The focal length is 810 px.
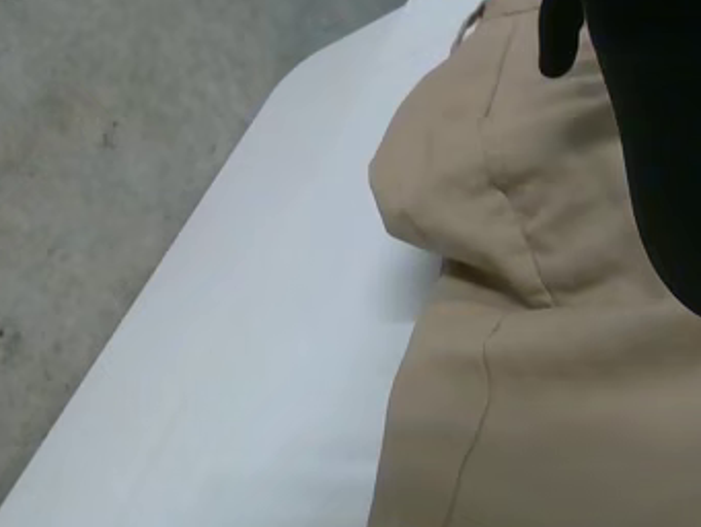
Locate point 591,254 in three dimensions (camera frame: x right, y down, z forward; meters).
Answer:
(0.085, -0.004, 0.301)

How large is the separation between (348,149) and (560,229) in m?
0.313

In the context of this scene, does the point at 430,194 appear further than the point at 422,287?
No

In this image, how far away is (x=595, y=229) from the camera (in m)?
0.305

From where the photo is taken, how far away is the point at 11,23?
64.7cm

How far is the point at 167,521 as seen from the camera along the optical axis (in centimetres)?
42.0

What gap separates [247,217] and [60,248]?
159 millimetres

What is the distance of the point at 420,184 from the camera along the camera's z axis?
34.6 centimetres

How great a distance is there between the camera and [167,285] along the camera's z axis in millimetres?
662

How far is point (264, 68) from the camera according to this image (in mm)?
865

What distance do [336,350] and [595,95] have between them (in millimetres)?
182

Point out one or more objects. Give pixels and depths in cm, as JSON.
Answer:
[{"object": "tan garment", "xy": [615, 505], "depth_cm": 24.0}]

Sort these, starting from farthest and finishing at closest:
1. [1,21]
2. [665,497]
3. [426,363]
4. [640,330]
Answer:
[1,21]
[426,363]
[640,330]
[665,497]

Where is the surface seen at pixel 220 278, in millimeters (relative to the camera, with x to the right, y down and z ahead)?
(-97, 11, 595)

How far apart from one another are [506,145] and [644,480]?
0.143 meters

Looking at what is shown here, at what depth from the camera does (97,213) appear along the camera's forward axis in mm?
681

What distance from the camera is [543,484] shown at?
25.7 cm

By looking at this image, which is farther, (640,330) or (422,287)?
(422,287)
